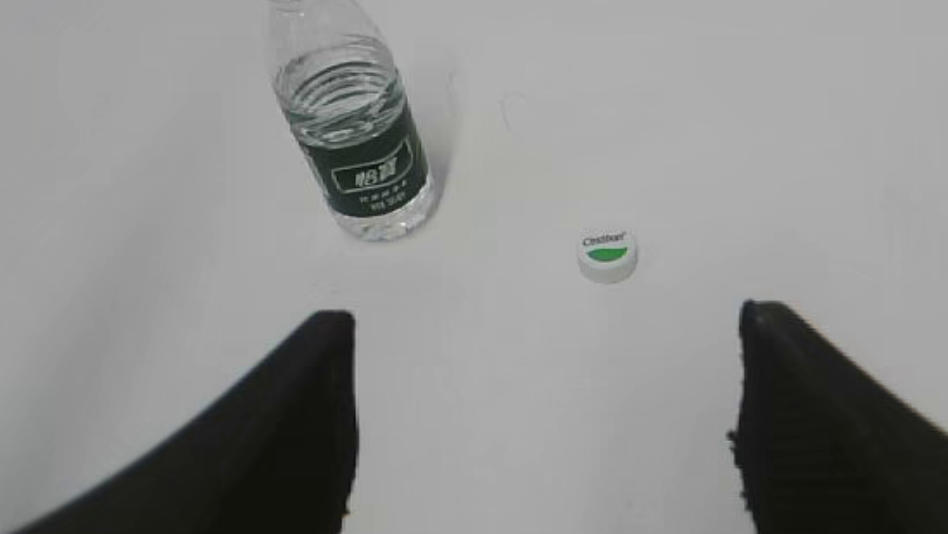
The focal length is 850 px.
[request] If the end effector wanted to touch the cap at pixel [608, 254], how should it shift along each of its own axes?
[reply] Right: 3.6 cm / down: 13.3 cm / forward: 28.1 cm.
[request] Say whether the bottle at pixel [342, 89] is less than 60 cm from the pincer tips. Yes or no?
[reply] Yes.
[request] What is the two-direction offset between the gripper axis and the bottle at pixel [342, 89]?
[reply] Left: 9.0 cm / down: 4.4 cm.
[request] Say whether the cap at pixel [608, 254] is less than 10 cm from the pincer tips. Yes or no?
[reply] No.
